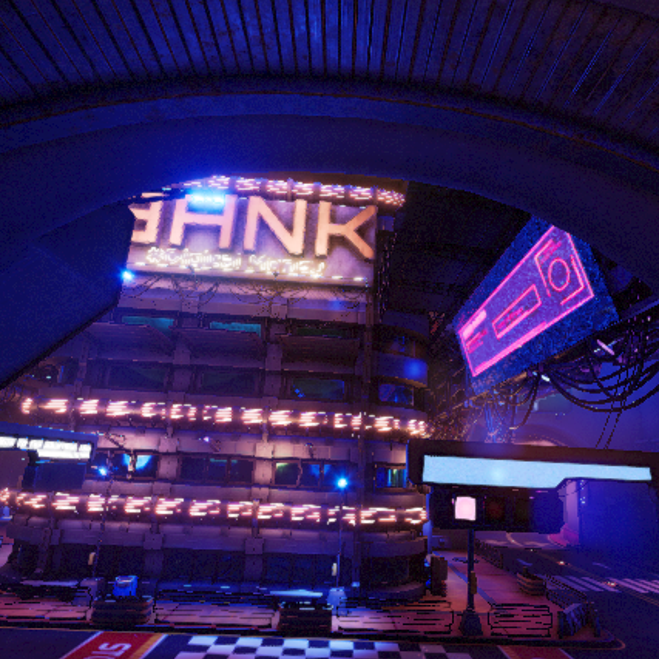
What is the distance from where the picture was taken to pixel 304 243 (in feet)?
94.3

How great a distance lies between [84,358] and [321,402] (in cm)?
1304

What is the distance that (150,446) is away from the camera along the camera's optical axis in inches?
1059

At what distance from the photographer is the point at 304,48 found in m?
5.96

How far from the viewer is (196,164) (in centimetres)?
891

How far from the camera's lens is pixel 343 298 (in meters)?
28.6

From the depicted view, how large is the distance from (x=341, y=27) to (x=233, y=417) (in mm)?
22722

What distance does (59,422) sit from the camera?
27.5 meters

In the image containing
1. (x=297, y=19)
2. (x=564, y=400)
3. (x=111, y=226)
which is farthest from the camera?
(x=564, y=400)

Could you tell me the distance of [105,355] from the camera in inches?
1113

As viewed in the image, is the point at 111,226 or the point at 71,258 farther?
the point at 111,226

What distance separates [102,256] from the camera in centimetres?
1320

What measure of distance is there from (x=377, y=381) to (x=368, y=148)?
67.4 ft

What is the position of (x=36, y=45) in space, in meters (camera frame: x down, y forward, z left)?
(-3.08, 5.67, 3.15)

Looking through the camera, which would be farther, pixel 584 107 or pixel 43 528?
pixel 43 528

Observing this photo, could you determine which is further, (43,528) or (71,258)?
(43,528)

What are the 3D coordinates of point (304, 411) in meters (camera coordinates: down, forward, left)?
(4.49, 27.20, 1.23)

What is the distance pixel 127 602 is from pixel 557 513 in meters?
19.1

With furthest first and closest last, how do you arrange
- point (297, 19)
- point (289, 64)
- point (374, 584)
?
point (374, 584), point (289, 64), point (297, 19)

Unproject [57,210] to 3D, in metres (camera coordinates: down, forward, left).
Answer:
(-2.00, 8.76, 4.52)

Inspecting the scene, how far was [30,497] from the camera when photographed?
25.6 meters

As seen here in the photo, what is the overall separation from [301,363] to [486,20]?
23.5 meters

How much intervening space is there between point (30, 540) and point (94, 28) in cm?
2728
